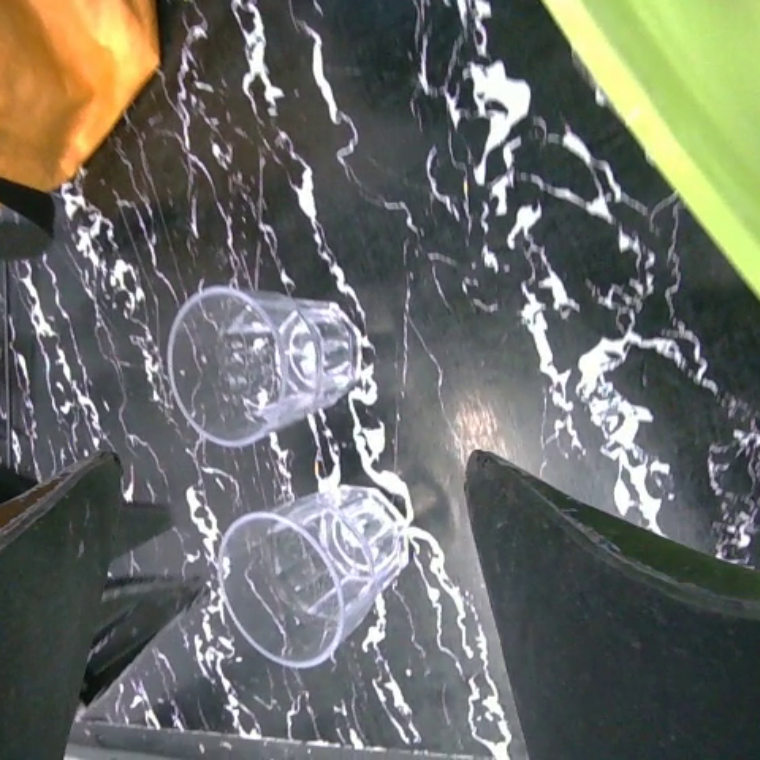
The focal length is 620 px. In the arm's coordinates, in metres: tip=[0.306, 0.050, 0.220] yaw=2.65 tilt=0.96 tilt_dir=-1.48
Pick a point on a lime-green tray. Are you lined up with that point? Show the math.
Lime-green tray: at (700, 75)
Spot straight below the gripper: (555, 385)
Offset right in the image ≈ 0.057 m
Offset up in the image ≈ 0.134 m
Image right, in the arm's axes = (cos(yaw), sin(yaw)) = (cos(2.65), sin(2.65)) = (-0.882, 0.472)
Image up, in the arm's axes = (-sin(yaw), cos(yaw)) = (-0.472, -0.882)
Move = offset right * image right + offset up * image up = 0.057 * (-0.882, 0.472) + 0.134 * (-0.472, -0.882) = (-0.114, -0.091) m
Goal = tip + move = (0.306, 0.050) + (-0.114, -0.091) = (0.192, -0.041) m
Distance to move = sqrt((-0.114)^2 + (-0.091)^2) = 0.146 m
Lined up (within 0.02 m)? 0.146 >= 0.02, so no
